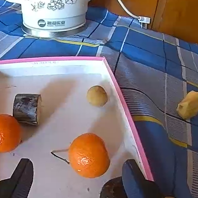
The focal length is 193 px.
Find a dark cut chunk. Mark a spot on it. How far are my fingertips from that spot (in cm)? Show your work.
Where the fingertips would meet: pixel (76, 162), depth ≈ 13.1 cm
Dark cut chunk: pixel (27, 109), depth ≈ 20.0 cm
Forward = object depth − fingertip depth = 20.0 − 13.1 = 6.9 cm
Right of the fingertips ≈ -5.3 cm
Down from the fingertips ≈ -3.8 cm
Total distance = √(forward² + right² + down²) = √(6.9² + (-5.3)² + (-3.8)²) = 9.5 cm
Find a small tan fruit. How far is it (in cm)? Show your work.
Pixel: (96, 96)
Edges: (90, 88), (104, 105)
Size in pixels = √((104 − 90)² + (105 − 88)²) = 22 px
Real size ≈ 2.7 cm
Depth = focal length × real size ÷ size in pixels = 193 × 2.7 ÷ 22 = 23.7 cm
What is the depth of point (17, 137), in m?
0.185
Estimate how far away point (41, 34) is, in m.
0.385
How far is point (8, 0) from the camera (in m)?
0.368
